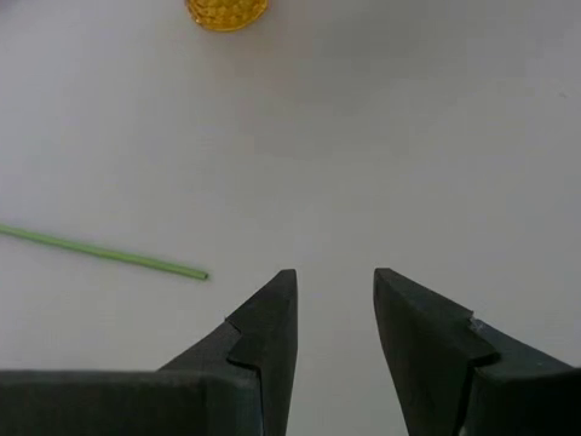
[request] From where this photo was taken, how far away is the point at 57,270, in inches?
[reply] 9.1 in.
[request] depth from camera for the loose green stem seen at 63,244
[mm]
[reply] 236 mm.
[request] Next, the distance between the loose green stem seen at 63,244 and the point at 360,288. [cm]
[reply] 17.7 cm.
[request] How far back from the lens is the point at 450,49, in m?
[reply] 0.258 m.
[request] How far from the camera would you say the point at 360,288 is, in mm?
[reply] 209 mm.
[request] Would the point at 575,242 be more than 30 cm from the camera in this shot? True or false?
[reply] False.
